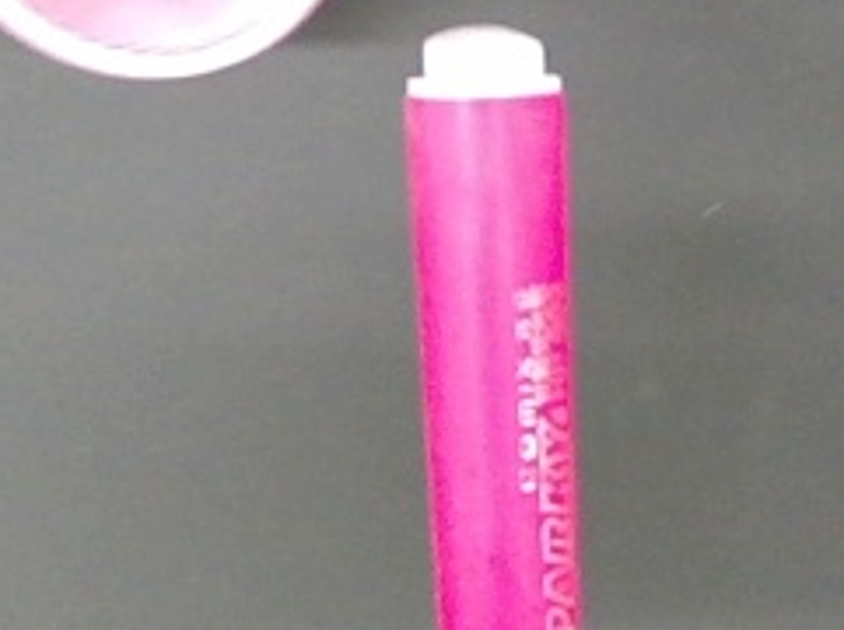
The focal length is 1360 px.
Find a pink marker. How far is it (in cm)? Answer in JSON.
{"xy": [492, 211], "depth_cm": 12.5}
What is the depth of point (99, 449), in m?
0.47
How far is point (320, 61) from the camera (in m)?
0.41
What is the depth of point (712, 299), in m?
0.46
